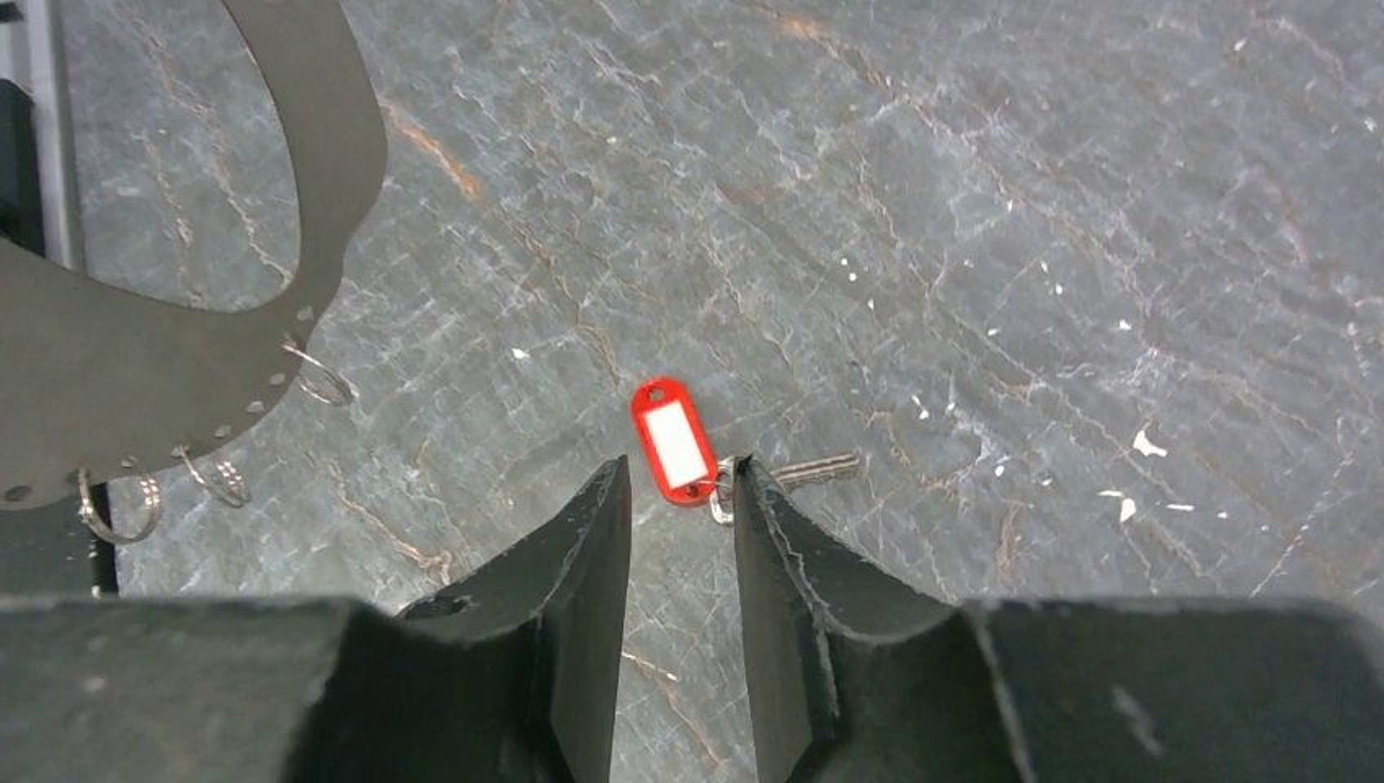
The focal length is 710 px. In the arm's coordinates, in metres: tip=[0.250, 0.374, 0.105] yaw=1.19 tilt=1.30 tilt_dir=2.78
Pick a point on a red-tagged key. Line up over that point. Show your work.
Red-tagged key: pixel (679, 455)
Going straight down, the gripper lands at: (697, 557)
Offset right in the image ≈ -0.006 m
Offset up in the image ≈ 0.033 m
Image right, in the arm's axes = (cos(yaw), sin(yaw)) = (cos(1.19), sin(1.19)) = (0.372, 0.928)
Image up, in the arm's axes = (-sin(yaw), cos(yaw)) = (-0.928, 0.372)
Move = offset right × image right + offset up × image up = -0.006 × (0.372, 0.928) + 0.033 × (-0.928, 0.372) = (-0.033, 0.007) m
New position = tip + move = (0.250, 0.374) + (-0.033, 0.007) = (0.217, 0.381) m
Length of the move = √((-0.033)² + 0.007²) = 0.034 m
Lined up to begin with (within 0.02 m)? 0.034 ≥ 0.02, so no
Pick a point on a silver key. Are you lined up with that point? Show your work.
Silver key: pixel (820, 472)
Going straight down, the gripper lands at: (697, 557)
Offset right in the image ≈ 0.042 m
Offset up in the image ≈ 0.029 m
Image right, in the arm's axes = (cos(yaw), sin(yaw)) = (cos(1.19), sin(1.19)) = (0.372, 0.928)
Image up, in the arm's axes = (-sin(yaw), cos(yaw)) = (-0.928, 0.372)
Move = offset right × image right + offset up × image up = 0.042 × (0.372, 0.928) + 0.029 × (-0.928, 0.372) = (-0.011, 0.050) m
New position = tip + move = (0.250, 0.374) + (-0.011, 0.050) = (0.239, 0.424) m
Length of the move = √((-0.011)² + 0.050²) = 0.051 m
Lined up (within 0.02 m)? 0.051 ≥ 0.02, so no
